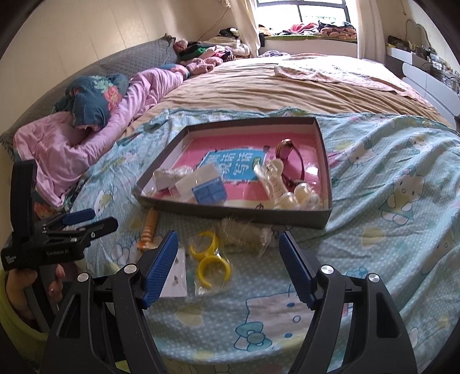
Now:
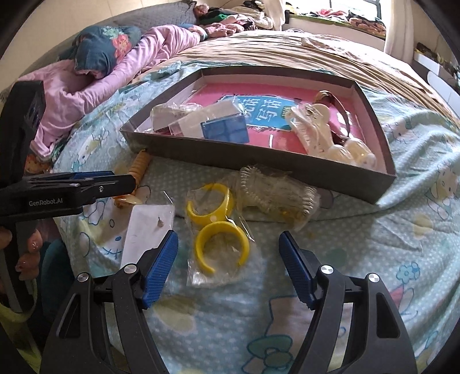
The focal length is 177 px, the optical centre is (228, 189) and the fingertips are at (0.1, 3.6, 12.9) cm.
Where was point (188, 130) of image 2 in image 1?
[184, 193]
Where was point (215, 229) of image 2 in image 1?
[208, 261]
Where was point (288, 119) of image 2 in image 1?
[256, 172]
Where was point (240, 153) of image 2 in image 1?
[220, 210]
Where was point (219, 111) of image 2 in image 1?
[204, 174]
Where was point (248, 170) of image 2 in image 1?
[226, 220]
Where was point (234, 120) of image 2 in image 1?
[214, 185]
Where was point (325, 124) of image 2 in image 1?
[279, 176]
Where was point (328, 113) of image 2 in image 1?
[281, 166]
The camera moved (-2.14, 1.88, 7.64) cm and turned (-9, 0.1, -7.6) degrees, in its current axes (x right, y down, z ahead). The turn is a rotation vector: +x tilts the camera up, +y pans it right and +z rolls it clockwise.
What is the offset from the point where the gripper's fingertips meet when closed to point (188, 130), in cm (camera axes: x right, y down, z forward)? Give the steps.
Same point in image 1: (184, 193)
Lens distortion: too large to triangulate
Depth ≈ 18.5 cm
Right of the camera ≈ -4.4 cm
Down from the camera ≈ -6.5 cm
From the fingertips = (right, down, depth) − fingertips = (-4.4, -6.5, 18.5) − (0.1, 3.6, 12.9) = (-4.5, -10.1, 5.6) cm
Between the fingers? no
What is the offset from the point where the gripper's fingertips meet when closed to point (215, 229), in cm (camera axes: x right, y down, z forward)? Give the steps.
Same point in image 1: (208, 261)
Lens distortion: too large to triangulate
Depth ≈ 11.7 cm
Right of the camera = (x − centre x) × depth / focal length = (215 − 228) × 11.7 / 177 = -0.9 cm
Down from the camera = (y − centre y) × depth / focal length = (229 − 189) × 11.7 / 177 = 2.6 cm
From the fingertips = (right, down, depth) − fingertips = (-0.9, 2.6, 11.7) − (0.1, 3.6, 12.9) = (-1.0, -1.0, -1.2) cm
Between the fingers? maybe
